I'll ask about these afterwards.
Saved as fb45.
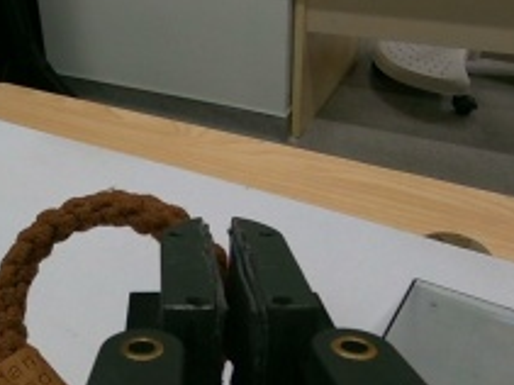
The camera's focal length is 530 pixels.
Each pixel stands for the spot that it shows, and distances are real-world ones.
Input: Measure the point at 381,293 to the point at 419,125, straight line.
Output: 1.43 m
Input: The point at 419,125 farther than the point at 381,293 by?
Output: 1.35 m
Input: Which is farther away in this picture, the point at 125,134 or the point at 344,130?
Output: the point at 344,130
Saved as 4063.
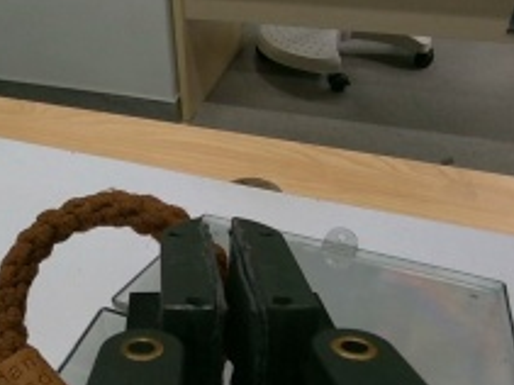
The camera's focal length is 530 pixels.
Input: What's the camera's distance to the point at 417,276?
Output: 0.32 m
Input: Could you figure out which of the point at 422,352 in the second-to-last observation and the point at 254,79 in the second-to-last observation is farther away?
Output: the point at 254,79 in the second-to-last observation
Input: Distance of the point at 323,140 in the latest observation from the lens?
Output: 1.57 m
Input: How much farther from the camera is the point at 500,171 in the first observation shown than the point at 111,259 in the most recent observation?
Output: 1.15 m
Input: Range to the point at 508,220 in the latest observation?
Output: 0.40 m
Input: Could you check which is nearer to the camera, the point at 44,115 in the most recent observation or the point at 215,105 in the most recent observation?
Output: the point at 44,115 in the most recent observation
